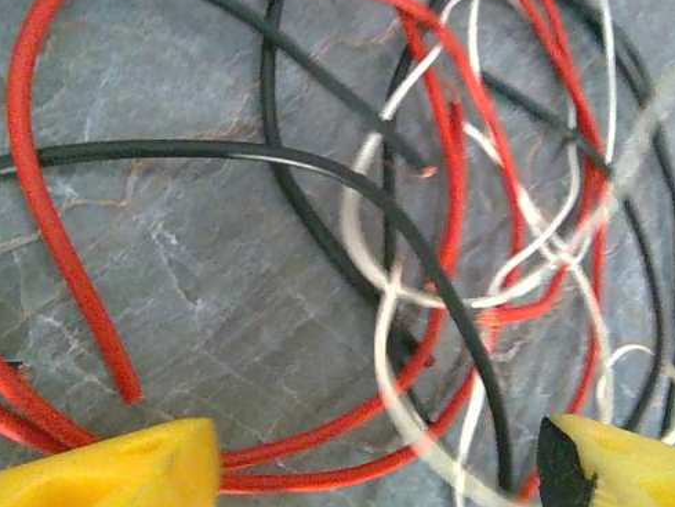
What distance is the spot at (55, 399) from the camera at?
About 9.3 centimetres from the camera.

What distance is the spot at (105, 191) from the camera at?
About 9.9 centimetres from the camera.

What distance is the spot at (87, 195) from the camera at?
About 9.8 centimetres from the camera.

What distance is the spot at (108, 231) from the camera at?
About 9.9 centimetres from the camera.

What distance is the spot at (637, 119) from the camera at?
About 18.9 centimetres from the camera.

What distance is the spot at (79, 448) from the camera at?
About 8.1 centimetres from the camera.

